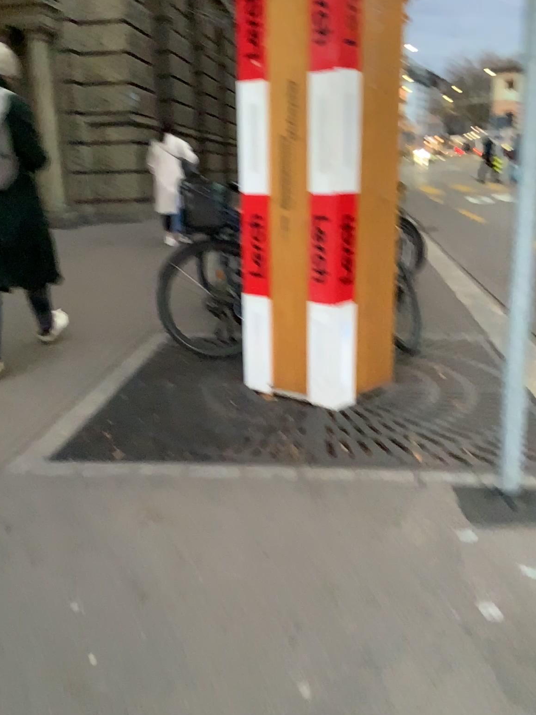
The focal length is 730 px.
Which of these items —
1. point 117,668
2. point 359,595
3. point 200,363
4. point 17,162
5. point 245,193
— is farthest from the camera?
point 200,363

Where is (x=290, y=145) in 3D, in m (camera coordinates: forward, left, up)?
(3.37, -0.10, 0.97)

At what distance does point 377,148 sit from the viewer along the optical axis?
326cm

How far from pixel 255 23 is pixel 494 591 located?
2.62 meters

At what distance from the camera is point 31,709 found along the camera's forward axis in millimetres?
1581

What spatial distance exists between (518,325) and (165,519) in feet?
4.26

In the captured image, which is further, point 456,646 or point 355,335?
point 355,335

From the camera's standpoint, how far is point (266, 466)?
9.31 feet

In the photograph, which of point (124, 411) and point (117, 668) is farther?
point (124, 411)

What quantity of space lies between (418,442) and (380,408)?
18.5 inches

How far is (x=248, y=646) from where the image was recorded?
1774mm

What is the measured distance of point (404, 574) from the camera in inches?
82.0

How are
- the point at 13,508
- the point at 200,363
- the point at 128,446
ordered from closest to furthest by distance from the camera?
the point at 13,508 < the point at 128,446 < the point at 200,363

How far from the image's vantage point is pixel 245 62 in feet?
11.2

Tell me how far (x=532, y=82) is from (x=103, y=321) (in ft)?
11.1

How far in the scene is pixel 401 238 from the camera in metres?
4.74

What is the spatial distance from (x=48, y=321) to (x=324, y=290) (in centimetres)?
194

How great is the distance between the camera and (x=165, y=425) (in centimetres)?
333

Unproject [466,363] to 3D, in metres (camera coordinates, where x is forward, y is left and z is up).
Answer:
(4.19, -1.13, -0.03)

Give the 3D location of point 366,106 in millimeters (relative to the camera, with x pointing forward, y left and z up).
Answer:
(3209, -428, 1089)

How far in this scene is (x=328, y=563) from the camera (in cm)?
214

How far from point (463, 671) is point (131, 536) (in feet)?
3.60

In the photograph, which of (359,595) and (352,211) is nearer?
(359,595)
